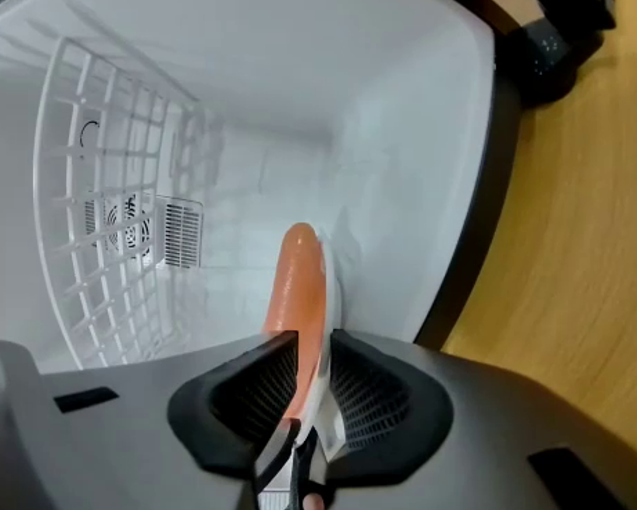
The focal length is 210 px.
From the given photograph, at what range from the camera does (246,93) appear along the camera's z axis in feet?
0.477

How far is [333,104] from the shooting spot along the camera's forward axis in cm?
14.8

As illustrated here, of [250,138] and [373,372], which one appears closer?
[373,372]

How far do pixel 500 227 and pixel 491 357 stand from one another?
0.065m

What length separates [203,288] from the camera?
28.0 centimetres

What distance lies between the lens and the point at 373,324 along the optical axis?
11.7cm

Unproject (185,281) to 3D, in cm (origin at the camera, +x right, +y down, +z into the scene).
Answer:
(-19.1, 4.2, 27.3)

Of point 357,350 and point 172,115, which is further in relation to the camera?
point 172,115

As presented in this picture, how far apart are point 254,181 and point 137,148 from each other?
0.531ft

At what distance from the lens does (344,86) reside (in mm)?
113

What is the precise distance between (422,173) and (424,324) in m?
0.062

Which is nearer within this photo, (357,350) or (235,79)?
(357,350)

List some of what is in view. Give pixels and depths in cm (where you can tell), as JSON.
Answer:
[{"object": "round white plate", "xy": [326, 285]}, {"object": "white wire rack", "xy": [108, 209]}, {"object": "smooth orange sausage", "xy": [295, 285], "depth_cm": 12.2}, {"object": "round tan wooden table", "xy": [619, 224]}, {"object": "large black fridge", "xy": [288, 43], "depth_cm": 7.5}]

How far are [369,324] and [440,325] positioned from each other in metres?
0.044

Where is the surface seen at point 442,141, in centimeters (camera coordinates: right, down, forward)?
(4.8, -4.2, 6.6)

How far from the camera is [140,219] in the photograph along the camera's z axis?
218mm

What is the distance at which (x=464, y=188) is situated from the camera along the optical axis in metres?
0.062

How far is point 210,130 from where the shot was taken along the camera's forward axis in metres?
0.206
